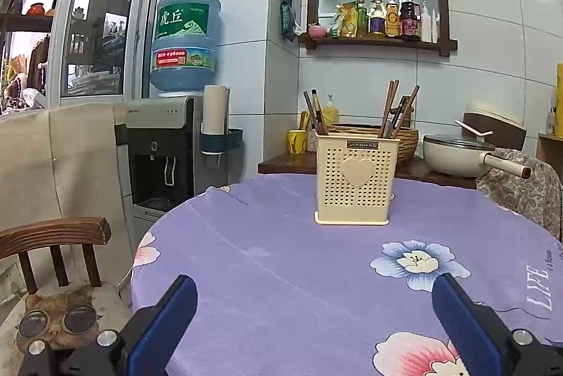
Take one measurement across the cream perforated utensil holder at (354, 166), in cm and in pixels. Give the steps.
True size: about 13.1 cm
Edges: (317, 178), (392, 181)
Size in the image = sqrt((392 - 317)^2 + (181 - 178)^2) = 75 px
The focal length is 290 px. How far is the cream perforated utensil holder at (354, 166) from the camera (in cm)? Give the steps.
Distance from the camera = focal length * true size / size in the image = 290 * 13.1 / 75 = 50.7 cm
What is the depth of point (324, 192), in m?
0.496
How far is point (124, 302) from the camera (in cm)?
41.1
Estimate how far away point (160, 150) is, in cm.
91.1
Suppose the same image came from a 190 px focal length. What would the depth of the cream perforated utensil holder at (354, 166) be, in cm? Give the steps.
Distance from the camera = focal length * true size / size in the image = 190 * 13.1 / 75 = 33.2 cm
